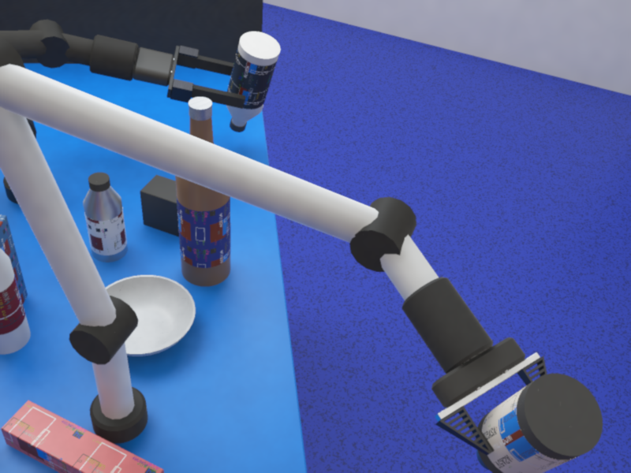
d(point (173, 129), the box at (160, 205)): 513 mm
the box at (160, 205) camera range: 1177 mm
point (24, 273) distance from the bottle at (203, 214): 310 mm
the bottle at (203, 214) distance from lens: 1034 mm
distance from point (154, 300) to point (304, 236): 1418 mm
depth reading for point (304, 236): 2490 mm
